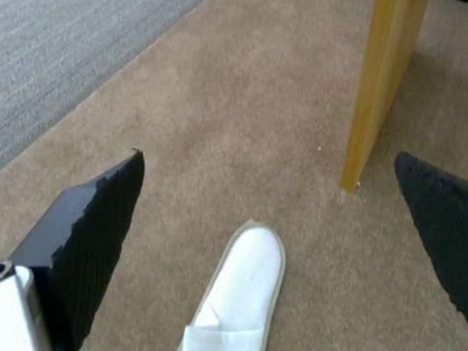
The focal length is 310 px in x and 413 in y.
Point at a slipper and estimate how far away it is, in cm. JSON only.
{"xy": [227, 332], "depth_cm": 35.3}
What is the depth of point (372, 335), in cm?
37.5
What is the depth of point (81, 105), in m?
0.667
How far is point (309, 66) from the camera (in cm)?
69.1
